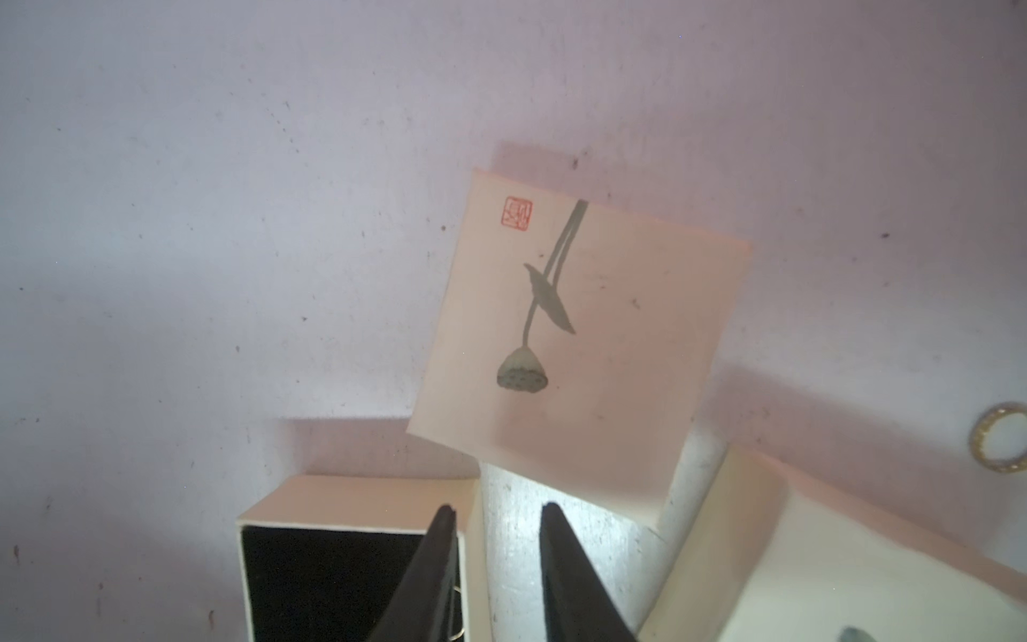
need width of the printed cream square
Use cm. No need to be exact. Looks like 9 centimeters.
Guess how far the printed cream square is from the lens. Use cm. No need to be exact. Around 11 centimeters.
